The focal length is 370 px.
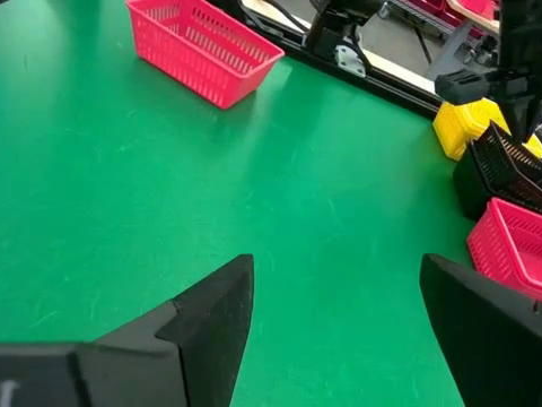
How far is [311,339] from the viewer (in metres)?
0.273

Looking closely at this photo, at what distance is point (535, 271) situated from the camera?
415 mm

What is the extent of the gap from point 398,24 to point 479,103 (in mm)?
3612

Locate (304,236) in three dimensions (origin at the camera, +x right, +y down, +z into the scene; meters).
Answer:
(0.032, 0.031, 0.339)

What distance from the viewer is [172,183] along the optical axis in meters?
0.326

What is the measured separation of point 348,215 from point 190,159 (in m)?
0.168

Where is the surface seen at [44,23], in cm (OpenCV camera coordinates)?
(-24.0, -19.2, 41.0)

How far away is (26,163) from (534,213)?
0.519 meters

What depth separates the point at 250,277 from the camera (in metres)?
0.095

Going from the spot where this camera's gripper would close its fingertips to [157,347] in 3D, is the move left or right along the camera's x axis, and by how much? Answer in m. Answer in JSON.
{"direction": "left", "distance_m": 0.037}

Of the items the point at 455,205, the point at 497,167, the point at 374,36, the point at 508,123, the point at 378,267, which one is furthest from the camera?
the point at 374,36

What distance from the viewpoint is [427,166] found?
504 millimetres

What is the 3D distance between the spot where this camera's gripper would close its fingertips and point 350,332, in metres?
0.205

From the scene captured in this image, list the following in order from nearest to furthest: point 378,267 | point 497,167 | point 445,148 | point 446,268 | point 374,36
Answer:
point 446,268
point 378,267
point 497,167
point 445,148
point 374,36

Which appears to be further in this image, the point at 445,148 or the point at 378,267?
the point at 445,148

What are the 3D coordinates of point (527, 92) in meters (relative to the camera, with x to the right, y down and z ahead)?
(0.264, -0.114, 0.352)

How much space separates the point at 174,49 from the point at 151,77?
4.5 centimetres

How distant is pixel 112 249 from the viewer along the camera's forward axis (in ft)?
0.882

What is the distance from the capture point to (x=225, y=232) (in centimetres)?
31.1

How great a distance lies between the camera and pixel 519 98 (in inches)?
14.10

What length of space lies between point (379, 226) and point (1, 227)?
1.053ft

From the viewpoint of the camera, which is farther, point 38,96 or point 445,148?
point 445,148

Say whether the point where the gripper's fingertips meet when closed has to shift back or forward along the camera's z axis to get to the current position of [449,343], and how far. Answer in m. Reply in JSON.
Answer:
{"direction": "back", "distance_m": 0.023}

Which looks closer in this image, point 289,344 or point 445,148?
point 289,344

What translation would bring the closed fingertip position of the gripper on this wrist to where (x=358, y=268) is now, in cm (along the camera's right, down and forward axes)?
(6.2, 4.2, 22.8)

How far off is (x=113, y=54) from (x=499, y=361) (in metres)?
0.455

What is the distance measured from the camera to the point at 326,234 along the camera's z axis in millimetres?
350
